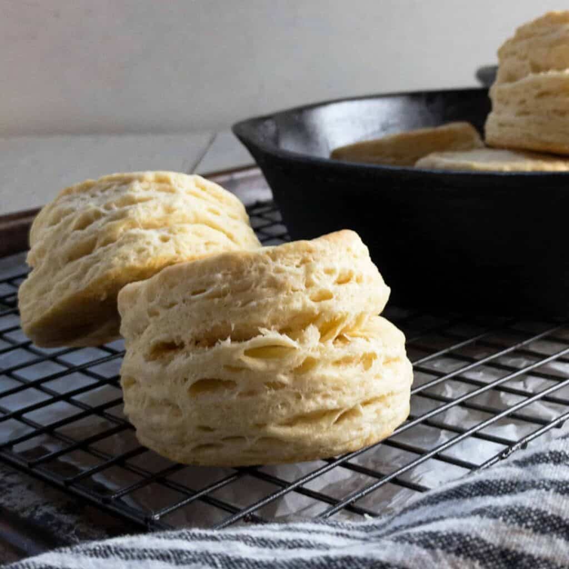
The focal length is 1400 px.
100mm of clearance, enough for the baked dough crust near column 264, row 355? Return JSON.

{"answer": true}

